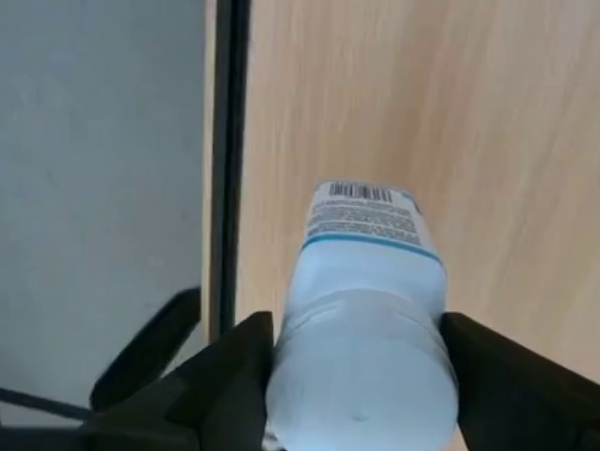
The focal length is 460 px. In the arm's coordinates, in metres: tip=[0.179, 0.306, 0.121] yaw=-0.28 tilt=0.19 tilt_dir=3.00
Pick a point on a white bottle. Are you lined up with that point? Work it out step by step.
White bottle: pixel (362, 388)
Spot straight below the gripper: (360, 333)
Gap right in the image ~ 0.003 m
Gap up in the image ~ 0.002 m
Image right, in the arm's axes = (cos(yaw), sin(yaw)) = (cos(-0.28), sin(-0.28)) = (0.961, -0.276)
Image up, in the arm's axes = (-sin(yaw), cos(yaw)) = (0.276, 0.961)
Move = gap right * image right + gap up * image up = 0.003 * (0.961, -0.276) + 0.002 * (0.276, 0.961) = (0.003, 0.001) m
New position = tip + move = (0.179, 0.306) + (0.003, 0.001) = (0.182, 0.307) m
Length of the move = sqrt(0.003**2 + 0.001**2) = 0.003 m
Lined up (within 0.02 m)? 0.003 < 0.02, so yes
